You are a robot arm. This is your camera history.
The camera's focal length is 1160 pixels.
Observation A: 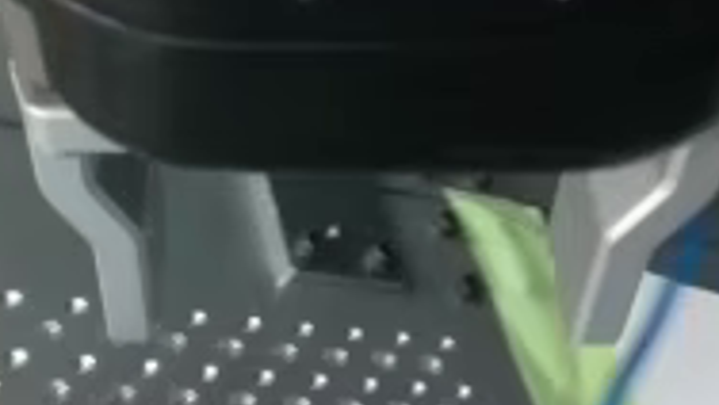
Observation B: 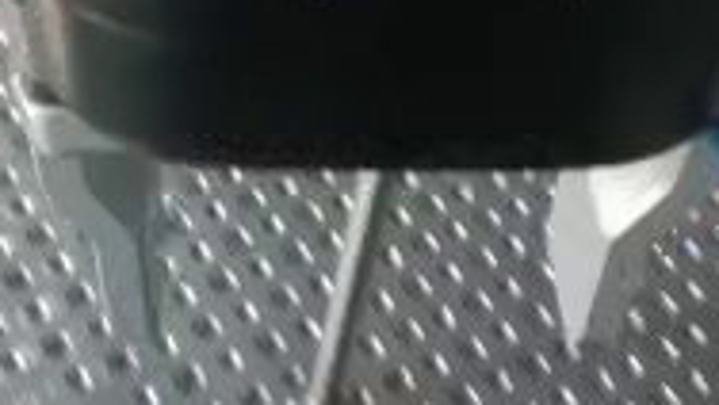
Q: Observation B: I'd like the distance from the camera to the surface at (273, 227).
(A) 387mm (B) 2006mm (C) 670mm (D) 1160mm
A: A
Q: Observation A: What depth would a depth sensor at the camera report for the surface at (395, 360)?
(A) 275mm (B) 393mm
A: B
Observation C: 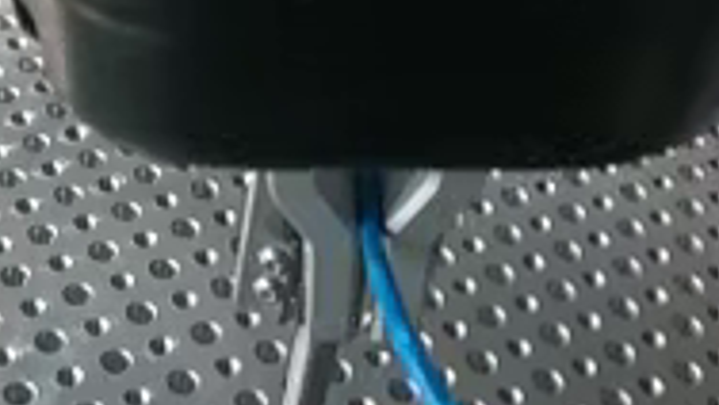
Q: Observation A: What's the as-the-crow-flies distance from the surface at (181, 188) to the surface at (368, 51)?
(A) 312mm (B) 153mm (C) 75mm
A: A
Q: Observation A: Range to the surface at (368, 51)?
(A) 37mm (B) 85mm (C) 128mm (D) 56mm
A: B
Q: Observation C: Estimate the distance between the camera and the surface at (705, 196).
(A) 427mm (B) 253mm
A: A
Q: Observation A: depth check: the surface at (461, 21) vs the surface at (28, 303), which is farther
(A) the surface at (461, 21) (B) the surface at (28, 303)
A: B
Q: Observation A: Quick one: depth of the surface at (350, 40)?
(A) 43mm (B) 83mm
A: B
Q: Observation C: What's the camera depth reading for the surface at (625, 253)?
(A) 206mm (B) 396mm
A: B
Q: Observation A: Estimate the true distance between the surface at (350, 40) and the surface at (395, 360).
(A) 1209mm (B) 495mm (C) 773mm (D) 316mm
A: D
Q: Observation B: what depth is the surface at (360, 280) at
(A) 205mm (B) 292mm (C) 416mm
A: B
